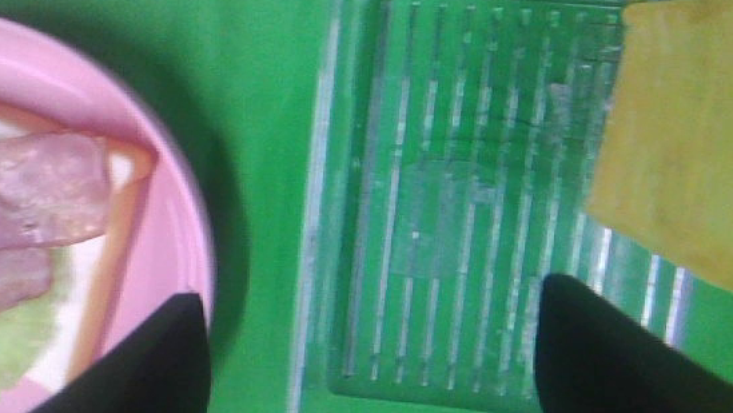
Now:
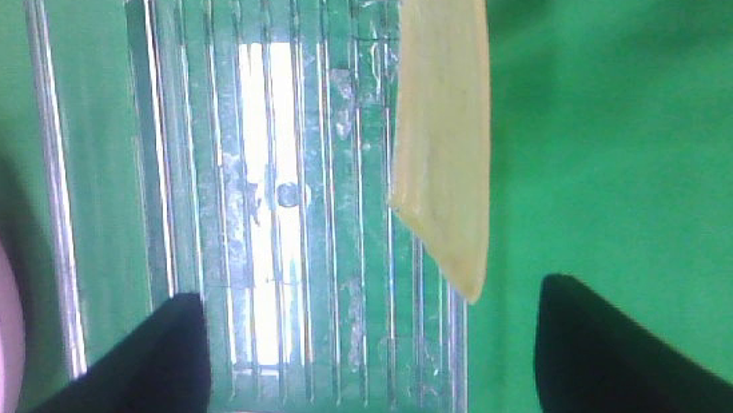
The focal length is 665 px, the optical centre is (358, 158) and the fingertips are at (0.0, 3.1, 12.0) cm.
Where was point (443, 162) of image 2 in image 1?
[691, 172]
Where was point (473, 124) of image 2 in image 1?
out of view
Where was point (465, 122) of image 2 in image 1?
out of view
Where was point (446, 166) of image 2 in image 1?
[696, 176]
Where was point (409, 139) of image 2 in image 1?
[624, 152]
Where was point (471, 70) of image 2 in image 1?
out of view
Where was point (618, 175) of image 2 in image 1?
out of view
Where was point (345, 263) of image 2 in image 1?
[530, 264]
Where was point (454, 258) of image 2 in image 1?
[702, 257]
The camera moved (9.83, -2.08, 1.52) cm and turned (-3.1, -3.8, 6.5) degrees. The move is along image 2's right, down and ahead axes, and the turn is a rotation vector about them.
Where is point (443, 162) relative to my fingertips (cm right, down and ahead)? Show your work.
Match in image 1: (691, 172)
Lens distortion: small
With the camera's turn undone = (691, 172) rotated by (3.1, 3.8, -6.5) degrees = (746, 94)
Shift in x = 746 - 443 = 303 px
Pixels from centre = 746 - 358 = 388 px
Depth = (focal length · move right - pixels from centre · move ahead) / shift = (665 · 9.83 - 388 · 1.52) / 303 = (6536.95 - 589.76) / 303 = 5947.19 / 303 = 19.6 cm
Right of the camera = (x - centre x) · depth / focal length = (443 - 358) · 19.6 / 665 = 2.5 cm
Down from the camera = (y - centre y) · depth / focal length = (162 - 158) · 19.6 / 665 = 0.1 cm
Offset = (right, down, depth) - fingertips = (2.5, 0.1, 19.6) - (0.0, 3.1, 12.0) = (2.5, -3.0, 7.6) cm
If I closed now, would that point be between the fingertips? no
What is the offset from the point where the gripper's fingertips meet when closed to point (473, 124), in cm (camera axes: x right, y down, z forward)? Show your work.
Match in image 1: out of view, so can't triangulate
Depth by eye ≈ 18.0 cm
Right of the camera = (x - centre x) · depth / focal length = (473 - 358) · 18.0 / 665 = 3.1 cm
Down from the camera = (y - centre y) · depth / focal length = (124 - 158) · 18.0 / 665 = -0.9 cm
Offset = (right, down, depth) - fingertips = (3.1, -0.9, 18.0) - (0.0, 3.1, 12.0) = (3.1, -4.0, 6.0) cm
If I closed now, would that point be between the fingertips? no
